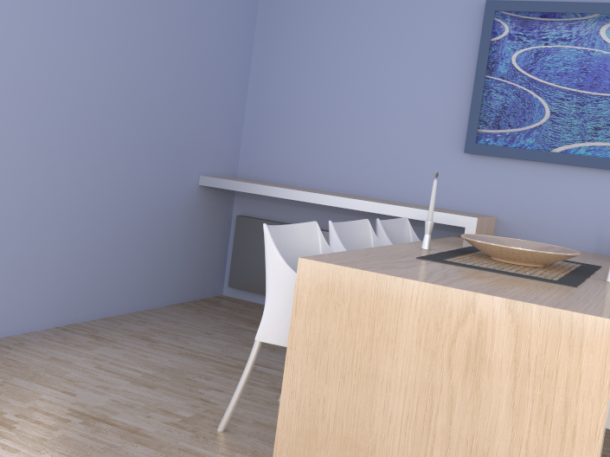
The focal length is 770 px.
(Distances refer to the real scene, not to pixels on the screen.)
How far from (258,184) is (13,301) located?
5.47 ft

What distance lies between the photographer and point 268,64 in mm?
5242

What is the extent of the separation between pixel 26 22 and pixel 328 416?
90.6 inches

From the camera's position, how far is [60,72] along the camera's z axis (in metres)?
3.75

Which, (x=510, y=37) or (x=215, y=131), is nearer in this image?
(x=510, y=37)

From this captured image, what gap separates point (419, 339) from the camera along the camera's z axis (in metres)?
2.37

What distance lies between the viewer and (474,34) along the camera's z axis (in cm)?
461

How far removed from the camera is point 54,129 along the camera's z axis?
12.4 ft

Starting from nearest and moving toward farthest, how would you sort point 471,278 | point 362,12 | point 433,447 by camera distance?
point 433,447
point 471,278
point 362,12

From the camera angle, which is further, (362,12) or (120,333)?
(362,12)

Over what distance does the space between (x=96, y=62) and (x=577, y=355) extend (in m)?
2.85

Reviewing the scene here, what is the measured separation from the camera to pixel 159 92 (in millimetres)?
4459

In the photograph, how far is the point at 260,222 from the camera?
205 inches

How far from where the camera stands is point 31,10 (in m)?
3.53

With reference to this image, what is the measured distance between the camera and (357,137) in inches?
195

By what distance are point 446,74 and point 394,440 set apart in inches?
112

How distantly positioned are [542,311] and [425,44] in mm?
2888

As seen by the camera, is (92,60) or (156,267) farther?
(156,267)

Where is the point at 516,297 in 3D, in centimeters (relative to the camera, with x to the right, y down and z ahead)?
(63, 20, 230)

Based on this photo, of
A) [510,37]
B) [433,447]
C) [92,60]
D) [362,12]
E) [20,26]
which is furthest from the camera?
[362,12]

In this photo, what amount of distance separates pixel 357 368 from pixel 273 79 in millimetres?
3146

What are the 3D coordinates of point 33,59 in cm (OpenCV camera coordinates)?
(-128, -80, 358)

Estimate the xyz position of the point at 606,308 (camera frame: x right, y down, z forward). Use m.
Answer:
(0.90, 0.24, 2.31)
